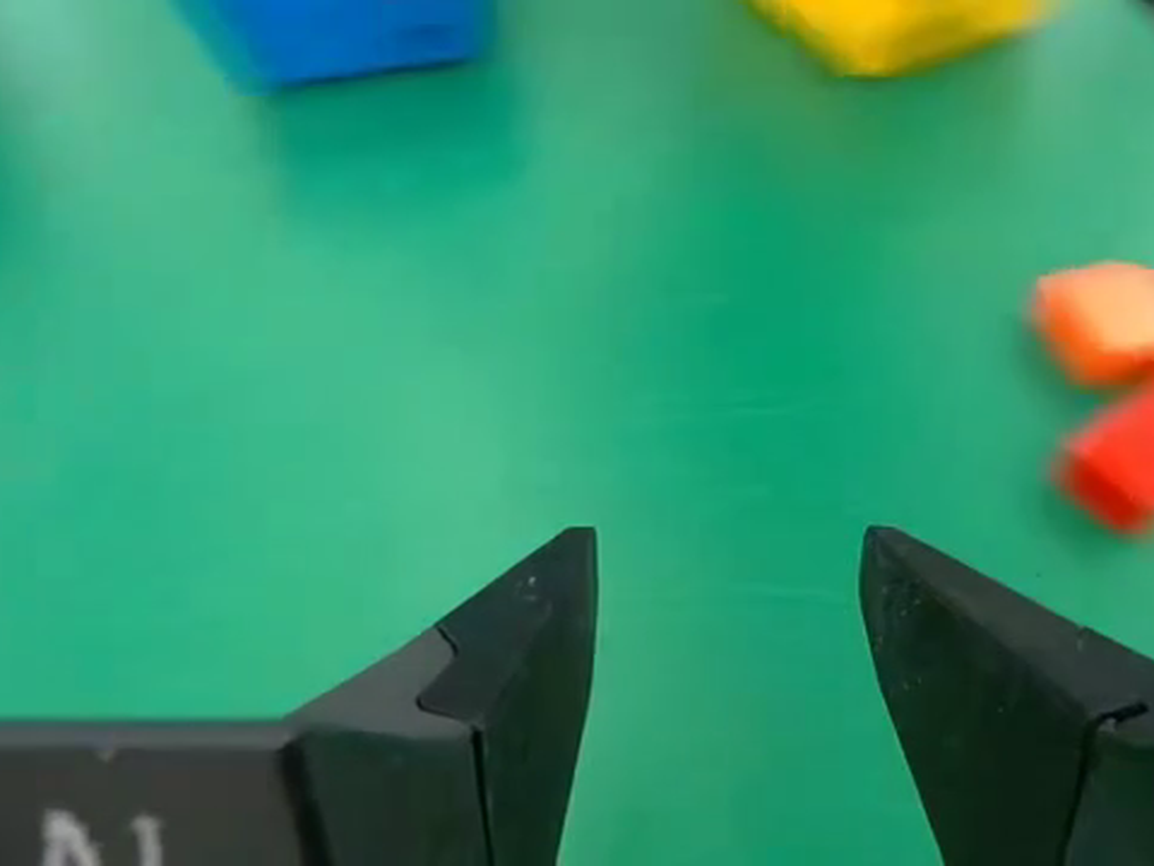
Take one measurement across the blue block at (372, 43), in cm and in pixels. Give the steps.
Actual size ≈ 8.9 cm
Opposite edges: (241, 43), (482, 43)
Size in the image = 482 - 241 = 241 px
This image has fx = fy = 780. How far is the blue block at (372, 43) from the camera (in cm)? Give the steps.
Depth = focal length · actual size / size in the image = 780 · 8.9 / 241 = 28.8 cm
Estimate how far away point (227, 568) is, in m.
0.195
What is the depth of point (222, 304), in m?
0.245
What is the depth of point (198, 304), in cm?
24.6
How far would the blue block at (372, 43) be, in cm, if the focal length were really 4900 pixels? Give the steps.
Depth = focal length · actual size / size in the image = 4900 · 8.9 / 241 = 181.0 cm
